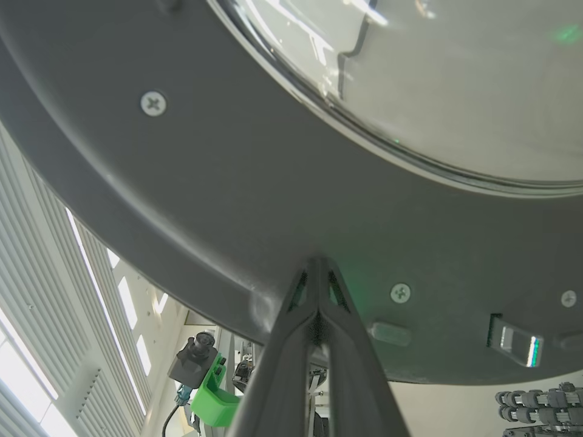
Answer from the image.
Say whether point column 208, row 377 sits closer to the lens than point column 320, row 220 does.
nope
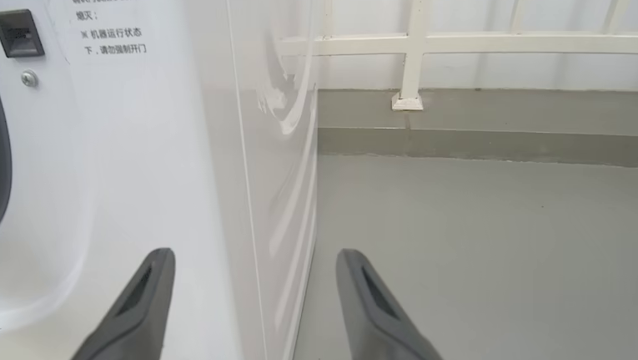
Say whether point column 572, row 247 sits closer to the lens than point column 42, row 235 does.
nope
